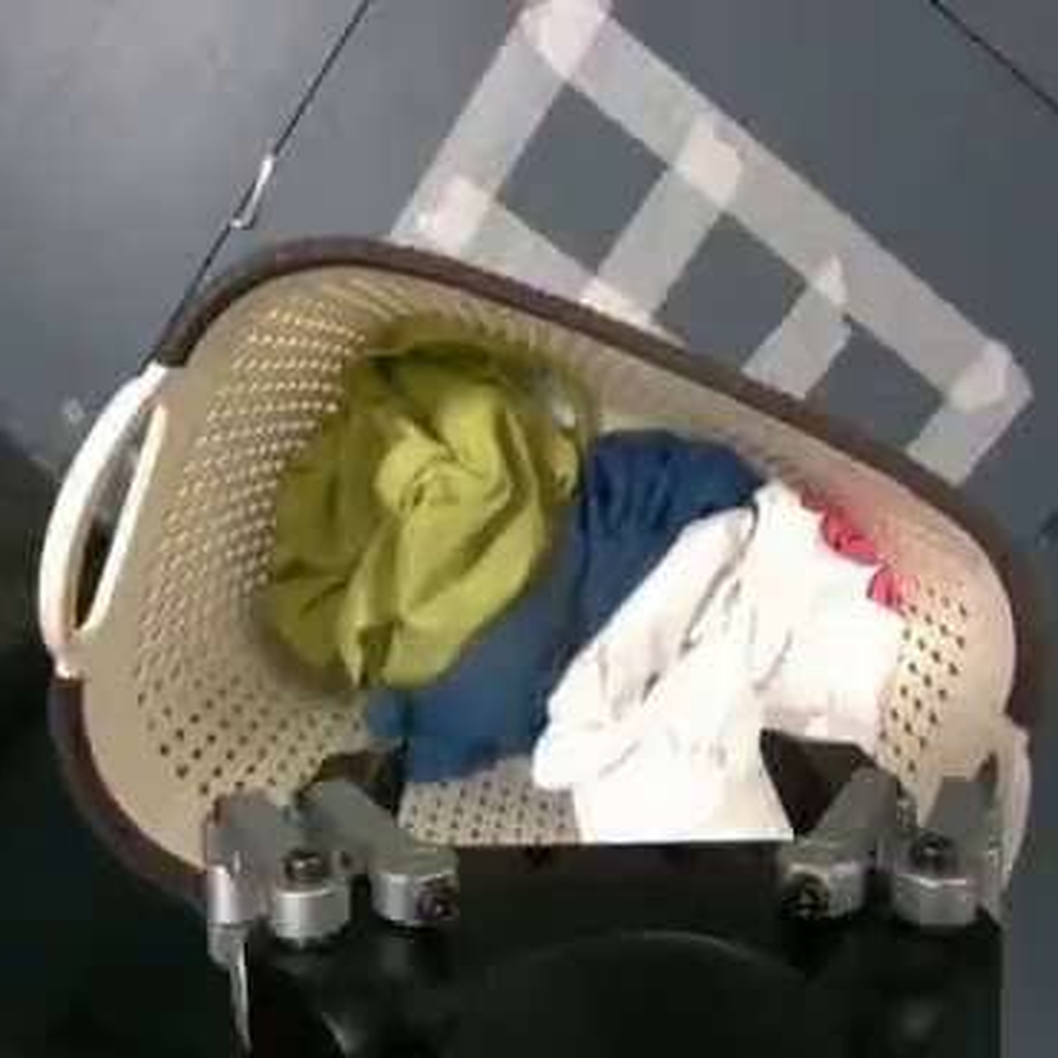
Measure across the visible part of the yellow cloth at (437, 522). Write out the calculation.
Physical size: about 14.5 cm
Opposite edges: (310, 446), (527, 576)
Size in pixels = sqrt((527 - 310)^2 + (576 - 446)^2) = 253 px
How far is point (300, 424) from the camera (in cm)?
51.8
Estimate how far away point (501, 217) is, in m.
0.575
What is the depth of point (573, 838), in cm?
56.3
